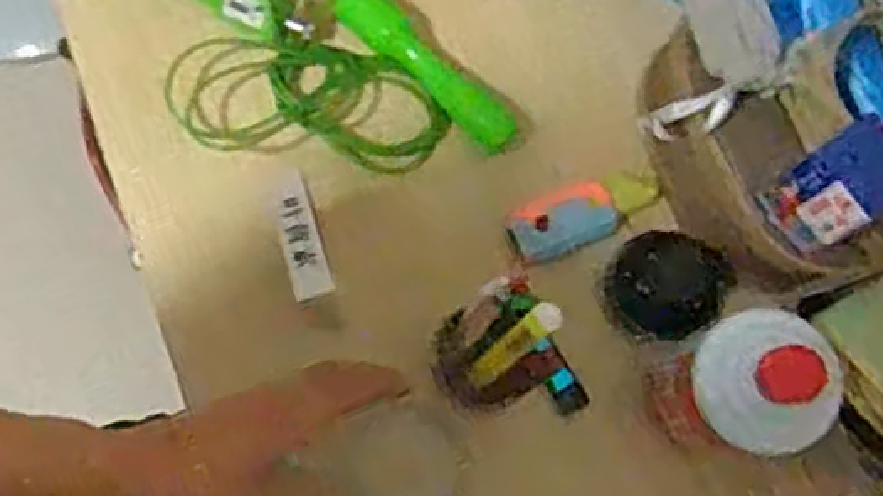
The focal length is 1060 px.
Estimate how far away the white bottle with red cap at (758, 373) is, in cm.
63.0
